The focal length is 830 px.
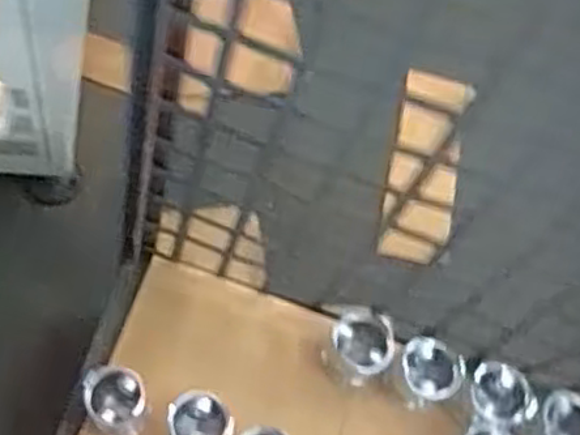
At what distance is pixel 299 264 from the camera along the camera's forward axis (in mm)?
1038

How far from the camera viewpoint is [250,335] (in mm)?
1123

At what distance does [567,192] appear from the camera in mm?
782

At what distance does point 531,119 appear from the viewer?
711mm

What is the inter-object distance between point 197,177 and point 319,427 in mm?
392

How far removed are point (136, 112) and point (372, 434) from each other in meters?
0.527

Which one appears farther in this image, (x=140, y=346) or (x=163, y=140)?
(x=140, y=346)

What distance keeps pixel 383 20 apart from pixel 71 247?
859mm

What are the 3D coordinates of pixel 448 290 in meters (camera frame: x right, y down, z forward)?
(0.178, 0.085, 1.000)

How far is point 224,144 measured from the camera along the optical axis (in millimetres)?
867

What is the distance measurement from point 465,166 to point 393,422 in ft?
1.527

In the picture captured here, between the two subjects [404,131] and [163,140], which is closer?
[404,131]

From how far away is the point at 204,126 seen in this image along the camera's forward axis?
0.852m

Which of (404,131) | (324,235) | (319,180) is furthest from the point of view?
(324,235)

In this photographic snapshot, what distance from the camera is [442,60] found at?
2.248 feet

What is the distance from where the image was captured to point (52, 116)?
4.138 feet

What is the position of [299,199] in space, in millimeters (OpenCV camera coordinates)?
(8, -19, 905)

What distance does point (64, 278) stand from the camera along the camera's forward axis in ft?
4.488

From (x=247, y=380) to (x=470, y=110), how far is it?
0.526 m

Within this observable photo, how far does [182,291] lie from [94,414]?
22.3 centimetres

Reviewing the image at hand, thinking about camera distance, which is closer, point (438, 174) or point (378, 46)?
point (378, 46)

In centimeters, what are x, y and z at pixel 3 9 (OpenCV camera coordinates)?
(-33.4, -24.5, 94.0)

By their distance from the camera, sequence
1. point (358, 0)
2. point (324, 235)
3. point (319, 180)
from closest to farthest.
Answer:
point (358, 0) < point (319, 180) < point (324, 235)
